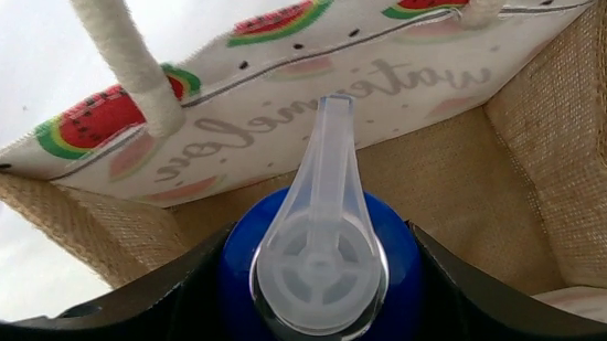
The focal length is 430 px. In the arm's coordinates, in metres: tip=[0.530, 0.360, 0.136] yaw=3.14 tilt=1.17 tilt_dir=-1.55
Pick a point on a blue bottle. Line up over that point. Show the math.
Blue bottle: pixel (318, 278)
Going straight down, the gripper lands at: (323, 228)
Offset right in the image ≈ 0.003 m
Offset up in the image ≈ -0.020 m
Image right, in the arm's axes = (cos(yaw), sin(yaw)) = (cos(3.14), sin(3.14)) = (-1.000, 0.002)
Image up, in the arm's axes = (-sin(yaw), cos(yaw)) = (-0.002, -1.000)
Move = offset right × image right + offset up × image up = 0.003 × (-1.000, 0.002) + (-0.020) × (-0.002, -1.000) = (-0.003, 0.020) m
New position = tip + move = (0.530, 0.360) + (-0.003, 0.020) = (0.527, 0.380) m
Distance to move = √((-0.003)² + 0.020²) = 0.02022 m
Lined up to begin with (within 0.02 m)? 0.02022 ≥ 0.02, so no
